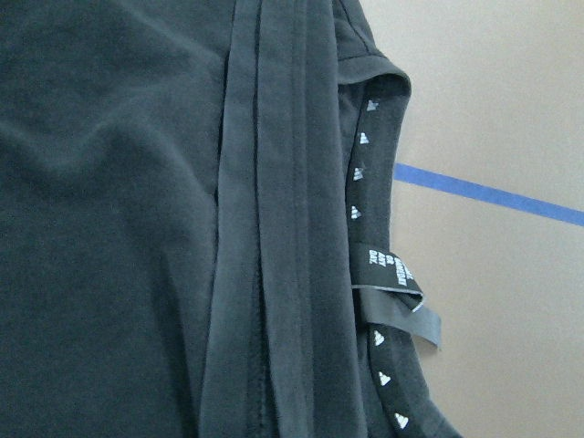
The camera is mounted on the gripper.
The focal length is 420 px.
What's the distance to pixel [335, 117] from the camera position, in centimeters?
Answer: I'd say 20.2 cm.
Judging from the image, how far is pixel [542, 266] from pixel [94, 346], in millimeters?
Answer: Somewhere around 240 mm.
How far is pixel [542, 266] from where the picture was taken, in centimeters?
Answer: Approximately 24.9 cm.
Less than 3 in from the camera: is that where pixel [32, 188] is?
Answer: nope
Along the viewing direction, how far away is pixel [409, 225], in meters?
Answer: I'd estimate 0.218 m.
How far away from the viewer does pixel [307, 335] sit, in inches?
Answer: It's roughly 6.8 in from the lens.
